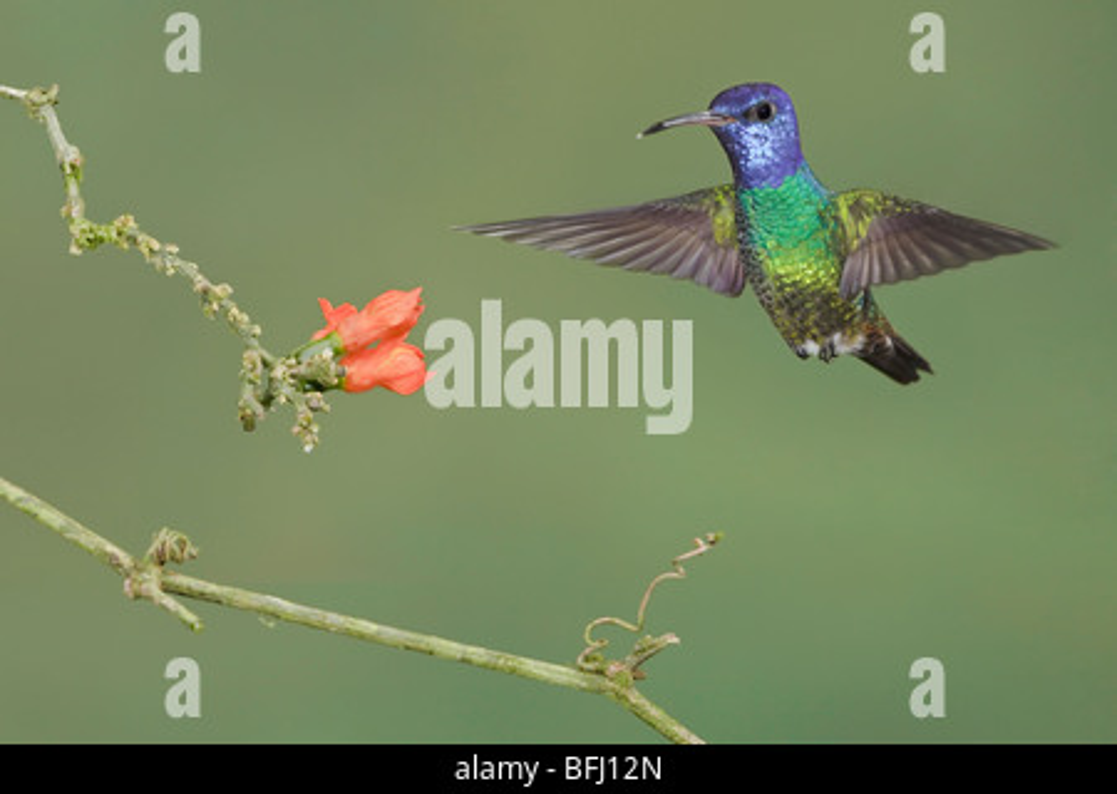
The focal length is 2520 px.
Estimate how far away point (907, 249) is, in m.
0.493
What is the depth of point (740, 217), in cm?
51.6
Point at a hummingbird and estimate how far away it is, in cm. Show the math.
Position in the image: (783, 236)
Edges: (465, 227), (1051, 246)
Size in pixels = √((1051 - 465)² + (246 - 227)²) = 586 px
Actual size ≈ 11.8 cm
Distance = focal length · actual size / size in pixels = 2520 · 11.8 / 586 = 50.7 cm
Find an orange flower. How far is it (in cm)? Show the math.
Position in the image: (376, 343)
Edges: (318, 303), (425, 373)
Size in pixels = √((425 - 318)² + (373 - 303)²) = 128 px
Actual size ≈ 2.2 cm
Distance = focal length · actual size / size in pixels = 2520 · 2.2 / 128 = 43.3 cm
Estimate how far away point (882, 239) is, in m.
0.504
